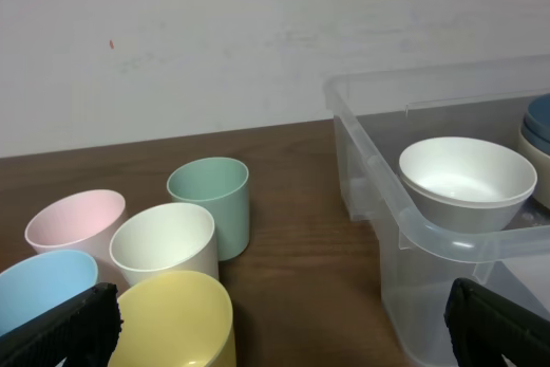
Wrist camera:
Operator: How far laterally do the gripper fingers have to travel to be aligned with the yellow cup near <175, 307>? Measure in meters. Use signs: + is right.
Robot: -0.066
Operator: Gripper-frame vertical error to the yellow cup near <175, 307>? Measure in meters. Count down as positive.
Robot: 0.105
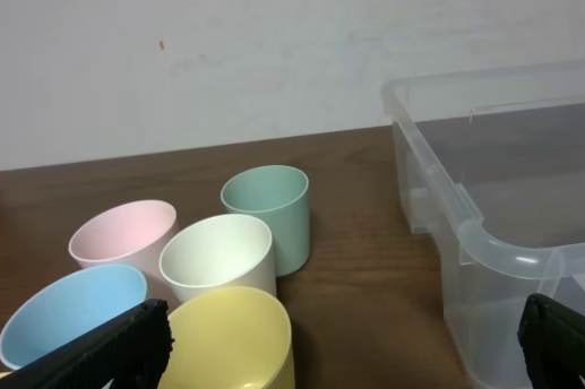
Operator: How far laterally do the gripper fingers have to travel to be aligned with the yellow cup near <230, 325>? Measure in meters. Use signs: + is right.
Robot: -0.066
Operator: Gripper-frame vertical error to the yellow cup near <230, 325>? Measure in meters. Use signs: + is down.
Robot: 0.104
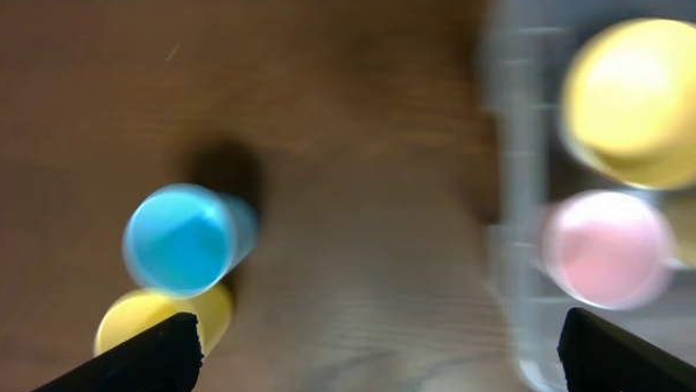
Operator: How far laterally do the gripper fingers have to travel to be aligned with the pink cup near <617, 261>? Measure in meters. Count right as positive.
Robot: 0.154
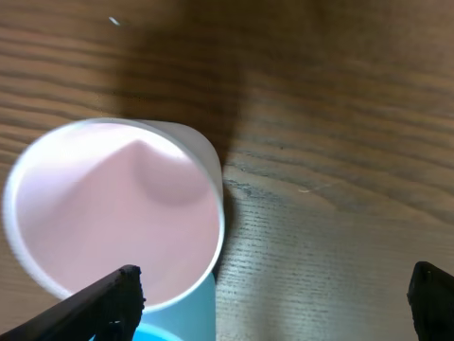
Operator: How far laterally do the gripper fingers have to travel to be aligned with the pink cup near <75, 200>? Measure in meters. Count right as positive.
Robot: -0.084
